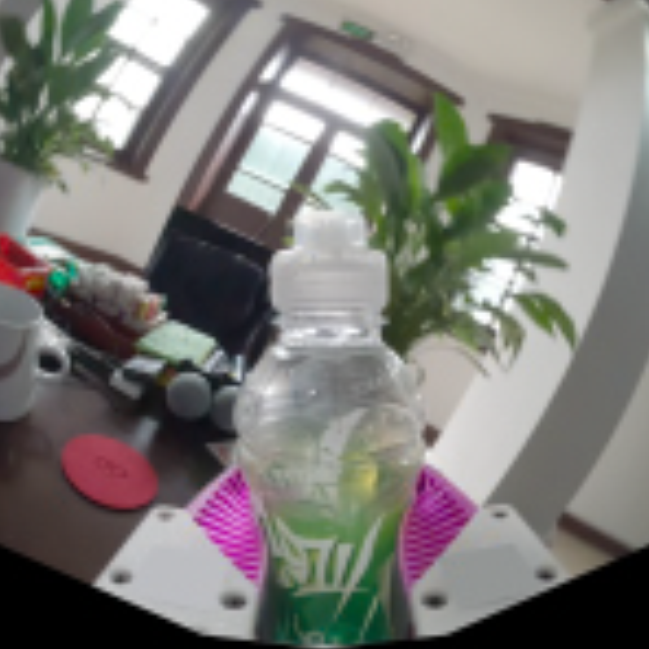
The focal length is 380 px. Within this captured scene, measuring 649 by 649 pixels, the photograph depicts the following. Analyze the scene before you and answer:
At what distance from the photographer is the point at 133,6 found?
6.714 feet

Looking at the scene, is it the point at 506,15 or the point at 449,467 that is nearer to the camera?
the point at 449,467

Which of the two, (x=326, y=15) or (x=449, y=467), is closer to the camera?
(x=449, y=467)

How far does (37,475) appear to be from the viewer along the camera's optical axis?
0.688 feet

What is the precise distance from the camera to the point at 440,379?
304.9 cm

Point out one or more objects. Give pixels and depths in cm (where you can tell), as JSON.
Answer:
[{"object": "clear plastic bottle", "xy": [326, 427]}, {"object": "white pillar", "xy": [624, 208], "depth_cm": 84.6}, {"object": "white cup", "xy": [2, 344], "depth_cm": 21.3}, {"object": "red coaster", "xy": [111, 471], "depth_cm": 27.0}]

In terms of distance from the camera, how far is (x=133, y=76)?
248.3cm

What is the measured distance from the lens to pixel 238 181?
10.855 ft

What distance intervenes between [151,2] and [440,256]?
11.606 ft

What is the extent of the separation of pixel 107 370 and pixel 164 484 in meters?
0.178

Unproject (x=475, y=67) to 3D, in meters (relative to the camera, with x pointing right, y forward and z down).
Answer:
(1.366, 2.662, -2.278)

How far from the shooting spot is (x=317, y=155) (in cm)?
328.3

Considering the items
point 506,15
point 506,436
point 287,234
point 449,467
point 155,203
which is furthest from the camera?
point 287,234

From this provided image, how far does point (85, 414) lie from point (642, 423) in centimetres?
301.9

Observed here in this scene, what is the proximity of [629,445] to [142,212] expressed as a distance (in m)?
4.377

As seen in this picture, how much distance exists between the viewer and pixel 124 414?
0.363 meters

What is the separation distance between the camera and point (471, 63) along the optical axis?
103.45 inches

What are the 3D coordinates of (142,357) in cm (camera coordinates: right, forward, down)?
(-22.7, 44.0, 4.3)
